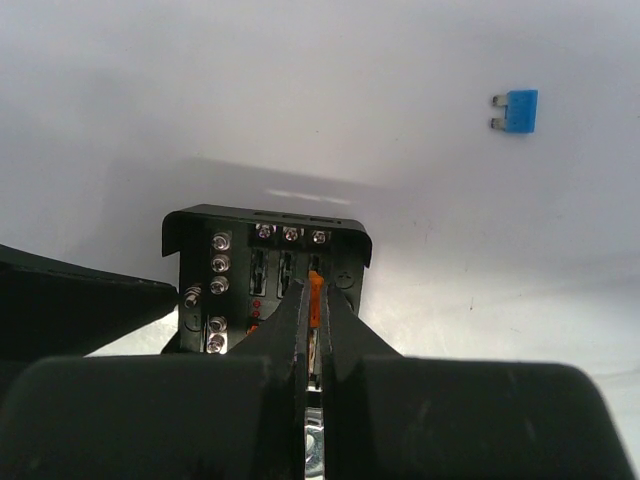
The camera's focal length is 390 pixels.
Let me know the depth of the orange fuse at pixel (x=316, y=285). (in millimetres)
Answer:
~139 mm
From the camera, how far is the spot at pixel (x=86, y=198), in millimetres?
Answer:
~195 mm
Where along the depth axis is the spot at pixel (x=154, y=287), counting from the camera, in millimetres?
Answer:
~181 mm
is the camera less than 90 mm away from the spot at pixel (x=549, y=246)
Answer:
no
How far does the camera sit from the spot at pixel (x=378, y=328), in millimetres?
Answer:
~203 mm
